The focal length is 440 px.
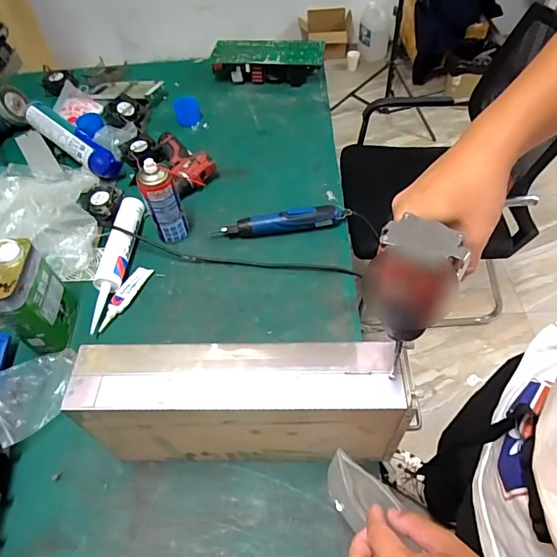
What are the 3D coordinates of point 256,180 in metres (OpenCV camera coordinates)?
(-0.051, -0.230, 1.023)

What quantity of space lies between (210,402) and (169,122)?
0.876m

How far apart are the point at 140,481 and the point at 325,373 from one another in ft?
1.133

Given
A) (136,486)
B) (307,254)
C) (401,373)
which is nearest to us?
(401,373)

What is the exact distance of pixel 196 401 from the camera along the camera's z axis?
1.604 feet

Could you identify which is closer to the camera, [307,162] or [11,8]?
[307,162]

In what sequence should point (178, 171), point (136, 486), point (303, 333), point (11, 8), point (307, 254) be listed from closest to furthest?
point (136, 486), point (303, 333), point (307, 254), point (178, 171), point (11, 8)

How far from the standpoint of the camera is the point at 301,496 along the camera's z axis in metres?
0.614

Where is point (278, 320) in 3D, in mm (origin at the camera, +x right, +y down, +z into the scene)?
(1, 76, 787)

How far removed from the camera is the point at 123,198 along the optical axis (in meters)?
0.922

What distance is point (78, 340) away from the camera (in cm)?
77.6

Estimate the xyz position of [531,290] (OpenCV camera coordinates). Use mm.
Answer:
(952, 44, 1648)

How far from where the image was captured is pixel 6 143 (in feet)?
3.687

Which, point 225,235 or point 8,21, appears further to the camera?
point 8,21

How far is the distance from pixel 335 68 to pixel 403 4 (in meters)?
0.499

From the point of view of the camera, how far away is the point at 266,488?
62.3cm

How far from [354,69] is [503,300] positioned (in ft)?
5.774

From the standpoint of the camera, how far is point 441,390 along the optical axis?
144.4 centimetres

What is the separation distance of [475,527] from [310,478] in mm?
236

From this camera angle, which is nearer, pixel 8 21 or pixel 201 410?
pixel 201 410

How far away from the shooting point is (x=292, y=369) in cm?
50.5

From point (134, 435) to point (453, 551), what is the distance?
1.253 feet

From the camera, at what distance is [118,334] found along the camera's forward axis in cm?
77.0
